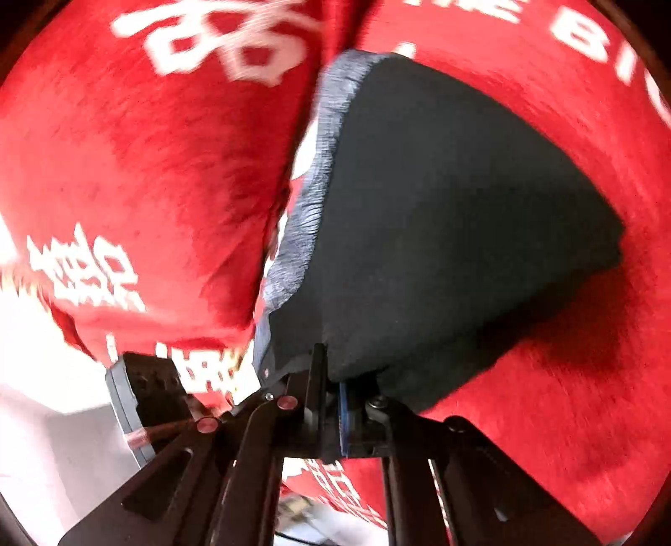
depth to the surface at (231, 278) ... 0.382 meters
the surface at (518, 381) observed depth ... 0.097 meters
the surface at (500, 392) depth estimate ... 0.106 meters
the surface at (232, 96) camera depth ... 0.163 meters
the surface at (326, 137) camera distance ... 0.126 meters
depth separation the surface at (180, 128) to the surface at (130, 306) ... 0.214 meters
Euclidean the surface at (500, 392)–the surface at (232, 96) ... 0.282 meters
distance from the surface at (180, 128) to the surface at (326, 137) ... 0.149 meters
